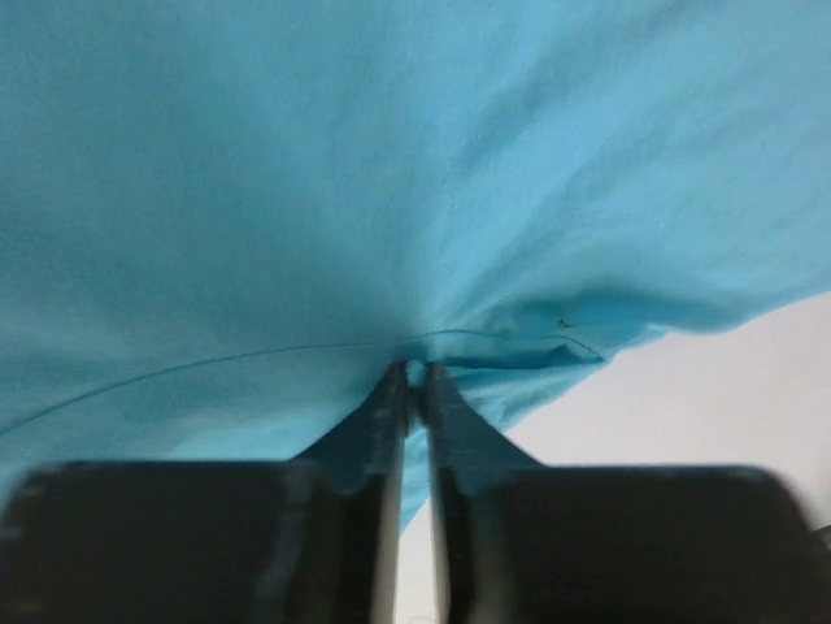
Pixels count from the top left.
Tool tip moves 1 centimetre along its heading. Still short of the teal cloth at (391,170) afterwards? Write 1 for yes and 0 for no.
=> 1
